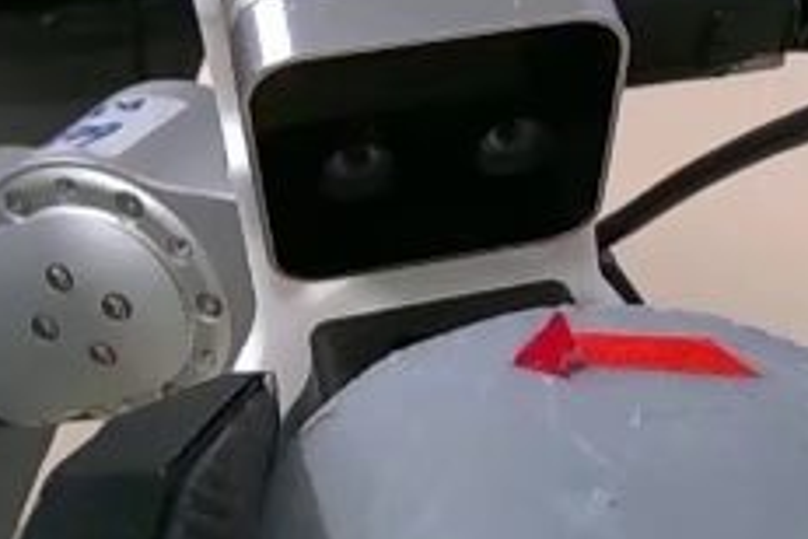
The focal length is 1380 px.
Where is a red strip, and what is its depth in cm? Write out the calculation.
Position in the image: (557, 351)
Opposite edges: (522, 346), (725, 346)
Apparent size = 725 − 522 = 203 px
Actual size ≈ 1.5 cm
Distance = focal length × actual size / apparent size = 1380 × 1.5 / 203 = 10.2 cm
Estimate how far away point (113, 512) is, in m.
0.073
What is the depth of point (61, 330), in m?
0.258
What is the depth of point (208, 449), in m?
0.080
